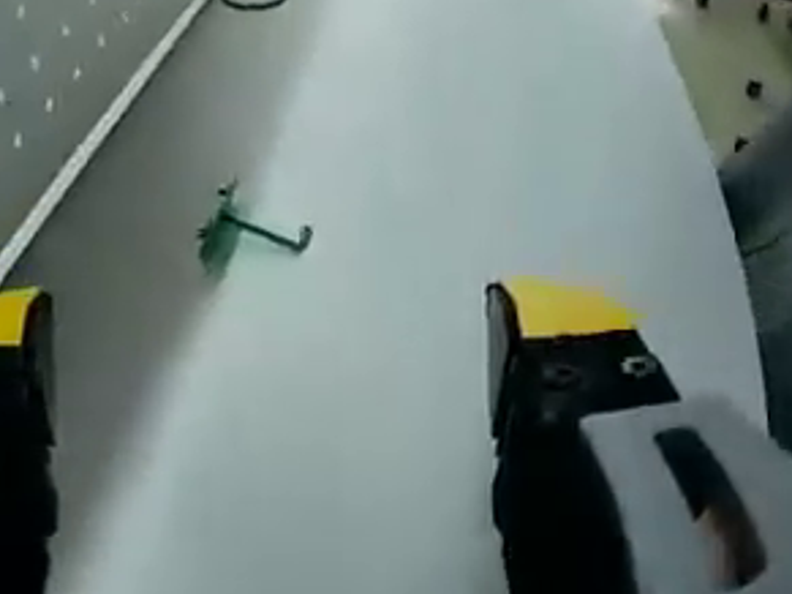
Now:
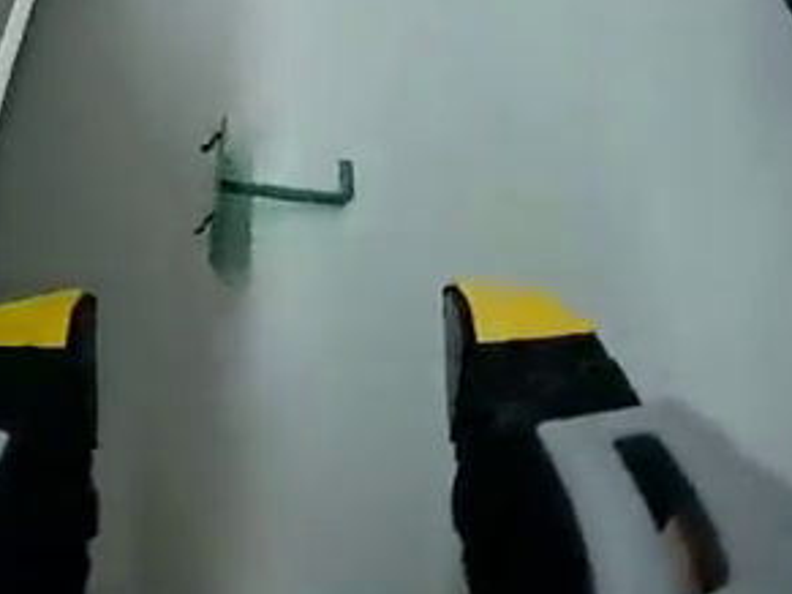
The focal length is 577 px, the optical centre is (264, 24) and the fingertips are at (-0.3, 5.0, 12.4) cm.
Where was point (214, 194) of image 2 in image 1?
[215, 221]
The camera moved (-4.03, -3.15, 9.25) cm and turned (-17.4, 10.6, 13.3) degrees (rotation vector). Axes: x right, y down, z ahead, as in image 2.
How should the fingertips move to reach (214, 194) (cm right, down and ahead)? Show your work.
Same point in image 1: (215, 221)
Lens distortion: small
With the camera's turn undone = (215, 221) rotated by (17.4, -10.6, -13.3) degrees = (137, 60)
Shift in y = 60 - 194 = -134 px
Pixels from centre = 60 - 24 = 36 px
Depth = (focal length * move down - pixels from centre * move ahead) / shift = (577 * (-3.15) - 36 * 9.25) / (-134) = (-1817.55 - 333) / (-134) = -2150.55 / (-134) = 16.0 cm
Right of the camera = (x - centre x) * depth / focal length = (214 - 264) * 16.0 / 577 = -1.4 cm
Down from the camera = (y - centre y) * depth / focal length = (194 - 24) * 16.0 / 577 = 4.7 cm
Offset = (right, down, depth) - fingertips = (-1.4, 4.7, 16.0) - (-0.3, 5.0, 12.4) = (-1.1, -0.3, 3.6) cm
Between the fingers? no
